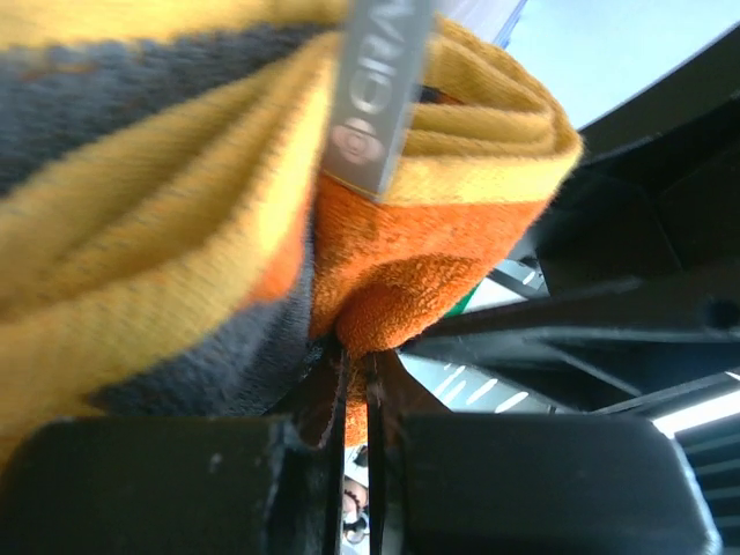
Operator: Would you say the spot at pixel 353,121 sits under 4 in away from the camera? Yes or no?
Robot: Yes.
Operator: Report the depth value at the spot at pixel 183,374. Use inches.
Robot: 3.3 in.
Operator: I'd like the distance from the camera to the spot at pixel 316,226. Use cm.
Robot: 10.1 cm.
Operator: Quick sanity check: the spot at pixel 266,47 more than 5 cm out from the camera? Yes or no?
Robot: Yes.
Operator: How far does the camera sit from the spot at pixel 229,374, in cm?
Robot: 9.4 cm.
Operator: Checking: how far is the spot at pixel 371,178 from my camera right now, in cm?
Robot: 8.9 cm.
